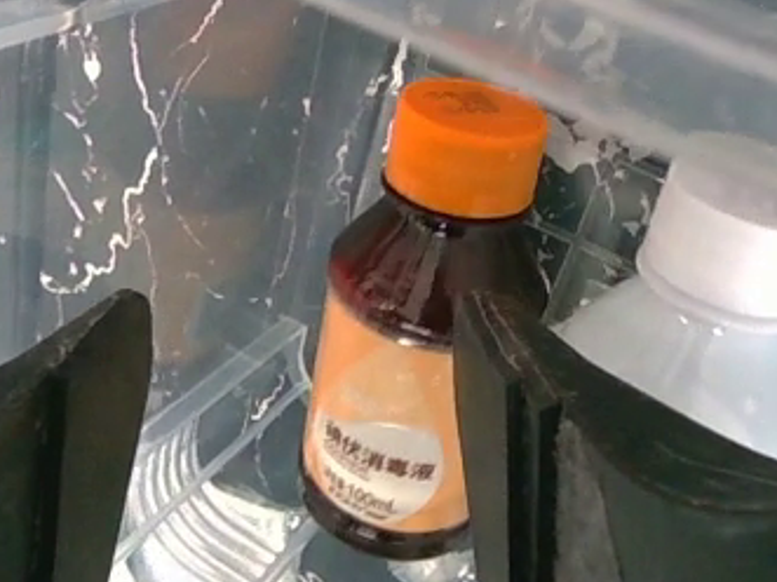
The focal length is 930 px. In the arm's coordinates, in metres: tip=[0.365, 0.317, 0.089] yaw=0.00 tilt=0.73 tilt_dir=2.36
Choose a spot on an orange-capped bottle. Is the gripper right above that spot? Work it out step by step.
Orange-capped bottle: at (447, 235)
Going straight down, the gripper lands at: (372, 255)
Offset right in the picture ~ 0.011 m
Offset up in the picture ~ 0.005 m
Picture right, in the arm's axes = (cos(yaw), sin(yaw)) = (cos(0.00), sin(0.00)) = (1.000, 0.000)
Picture up, in the arm's axes = (-sin(yaw), cos(yaw)) = (0.000, 1.000)
Move = offset right * picture right + offset up * picture up = 0.011 * (1.000, 0.000) + 0.005 * (0.000, 1.000) = (0.011, 0.005) m
Target = tip + move = (0.365, 0.317) + (0.011, 0.005) = (0.376, 0.322) m
Length of the move = sqrt(0.011**2 + 0.005**2) = 0.012 m
Lined up (within 0.02 m)? 0.012 < 0.02, so yes
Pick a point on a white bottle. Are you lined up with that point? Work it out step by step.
White bottle: at (733, 264)
Going straight down, the gripper lands at: (372, 255)
Offset right in the picture ~ 0.059 m
Offset up in the picture ~ 0.010 m
Picture right, in the arm's axes = (cos(yaw), sin(yaw)) = (cos(0.00), sin(0.00)) = (1.000, 0.000)
Picture up, in the arm's axes = (-sin(yaw), cos(yaw)) = (0.000, 1.000)
Move = offset right * picture right + offset up * picture up = 0.059 * (1.000, 0.000) + 0.010 * (0.000, 1.000) = (0.059, 0.010) m
Target = tip + move = (0.365, 0.317) + (0.059, 0.010) = (0.424, 0.327) m
Length of the move = sqrt(0.059**2 + 0.010**2) = 0.060 m
Lined up (within 0.02 m)? 0.060 >= 0.02, so no
